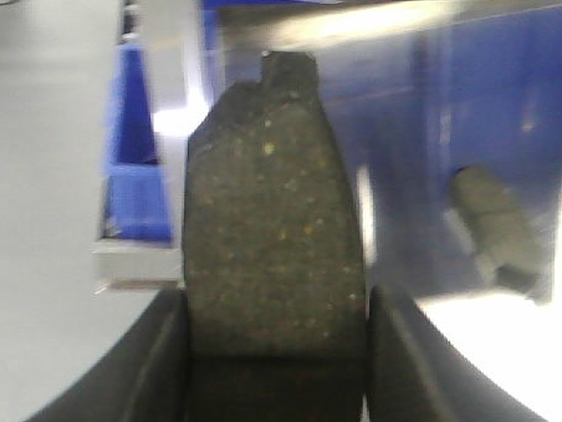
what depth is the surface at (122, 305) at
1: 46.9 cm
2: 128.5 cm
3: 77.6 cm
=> 2
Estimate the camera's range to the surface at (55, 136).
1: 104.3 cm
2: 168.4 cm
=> 2
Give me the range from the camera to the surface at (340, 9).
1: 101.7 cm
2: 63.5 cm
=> 2
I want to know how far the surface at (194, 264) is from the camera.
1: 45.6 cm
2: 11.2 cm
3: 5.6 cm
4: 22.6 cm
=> 2
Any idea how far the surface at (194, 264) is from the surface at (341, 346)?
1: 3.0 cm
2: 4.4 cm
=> 1
